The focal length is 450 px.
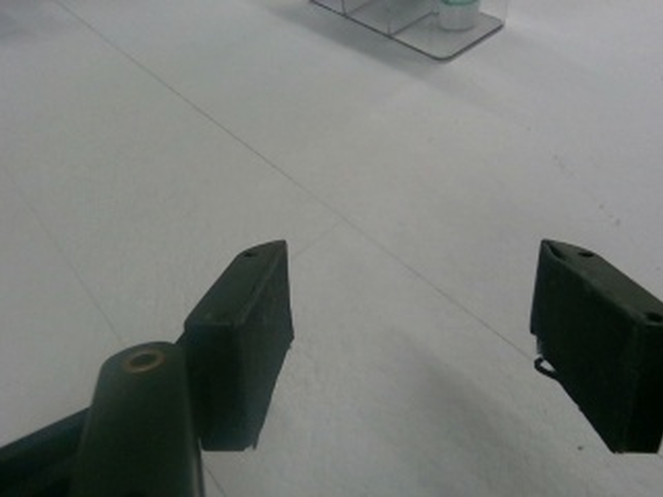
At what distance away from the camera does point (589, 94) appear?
21.4 cm

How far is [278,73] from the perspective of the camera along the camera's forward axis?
261 millimetres

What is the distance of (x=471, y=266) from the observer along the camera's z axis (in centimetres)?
16.4

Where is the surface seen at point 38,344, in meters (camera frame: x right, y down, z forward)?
(-0.106, 0.035, 0.173)

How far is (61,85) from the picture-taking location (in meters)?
0.28

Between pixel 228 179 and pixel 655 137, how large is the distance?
19.5 centimetres

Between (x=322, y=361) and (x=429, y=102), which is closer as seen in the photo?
(x=322, y=361)

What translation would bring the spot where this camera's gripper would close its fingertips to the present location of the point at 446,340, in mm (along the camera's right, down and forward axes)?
(20, 25, 37)

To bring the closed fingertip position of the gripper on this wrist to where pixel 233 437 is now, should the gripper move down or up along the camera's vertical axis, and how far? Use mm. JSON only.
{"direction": "down", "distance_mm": 24}

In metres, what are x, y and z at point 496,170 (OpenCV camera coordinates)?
(0.072, -0.034, 0.191)

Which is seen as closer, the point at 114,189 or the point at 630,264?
the point at 630,264

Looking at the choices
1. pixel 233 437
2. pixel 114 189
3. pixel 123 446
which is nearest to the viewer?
pixel 123 446

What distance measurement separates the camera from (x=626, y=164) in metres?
0.18

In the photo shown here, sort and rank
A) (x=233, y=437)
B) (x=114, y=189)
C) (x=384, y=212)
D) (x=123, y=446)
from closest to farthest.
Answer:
(x=123, y=446) < (x=233, y=437) < (x=384, y=212) < (x=114, y=189)

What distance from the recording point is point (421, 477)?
0.12m

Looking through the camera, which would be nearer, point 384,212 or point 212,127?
point 384,212

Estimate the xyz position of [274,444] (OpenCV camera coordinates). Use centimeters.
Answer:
(-1.7, 5.9, 13.8)

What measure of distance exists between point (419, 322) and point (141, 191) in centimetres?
14.2

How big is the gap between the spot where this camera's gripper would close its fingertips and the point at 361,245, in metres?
0.07

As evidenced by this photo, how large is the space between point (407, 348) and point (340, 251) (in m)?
0.05

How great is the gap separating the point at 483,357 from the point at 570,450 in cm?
3.6

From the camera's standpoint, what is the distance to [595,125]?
20.0cm

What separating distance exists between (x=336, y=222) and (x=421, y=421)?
3.37 inches

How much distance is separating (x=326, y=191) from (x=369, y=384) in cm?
8.9

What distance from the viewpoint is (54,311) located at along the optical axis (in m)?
0.18

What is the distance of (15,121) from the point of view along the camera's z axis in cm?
26.7

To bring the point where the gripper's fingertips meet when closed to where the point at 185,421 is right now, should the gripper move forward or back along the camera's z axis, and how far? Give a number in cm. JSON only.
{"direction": "back", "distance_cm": 5.4}
